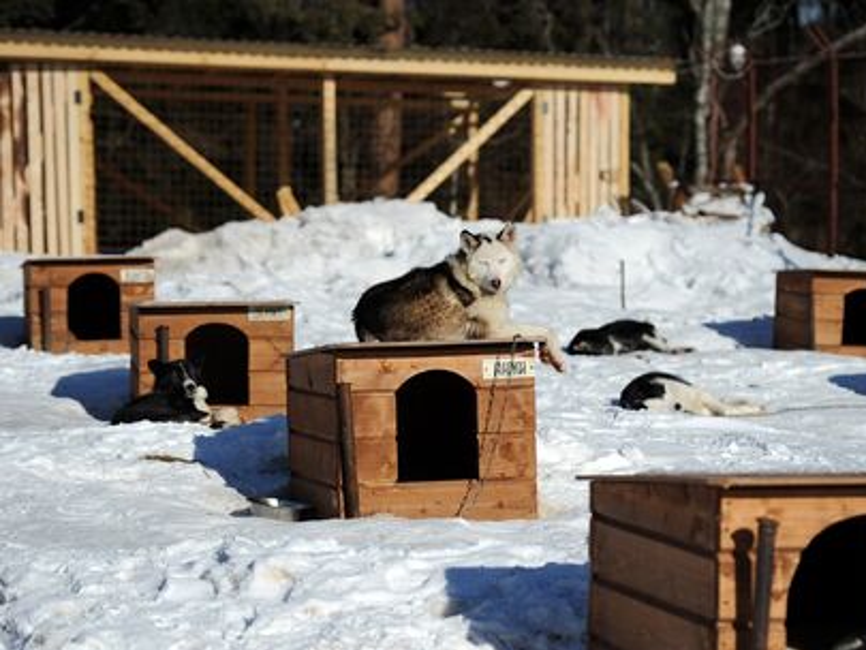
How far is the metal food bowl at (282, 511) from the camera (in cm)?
1079.3
